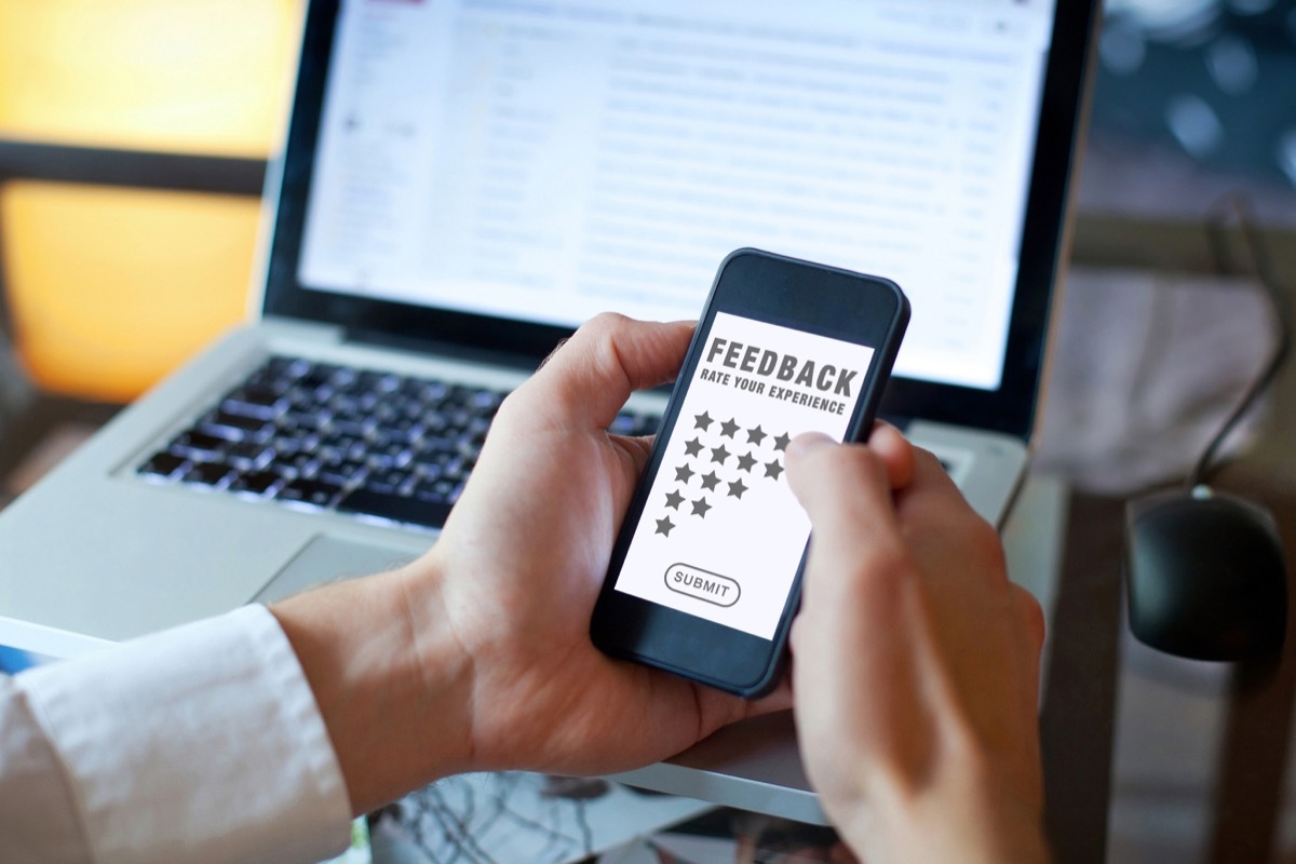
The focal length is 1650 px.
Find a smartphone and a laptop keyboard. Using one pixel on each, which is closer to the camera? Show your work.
Smartphone: pixel (733, 467), depth ≈ 48.6 cm
Laptop keyboard: pixel (342, 442), depth ≈ 60.2 cm
Comparison: 48.6 < 60.2
Answer: smartphone
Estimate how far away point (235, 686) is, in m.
0.453
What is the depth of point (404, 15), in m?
0.651
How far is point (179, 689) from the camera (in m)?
0.449
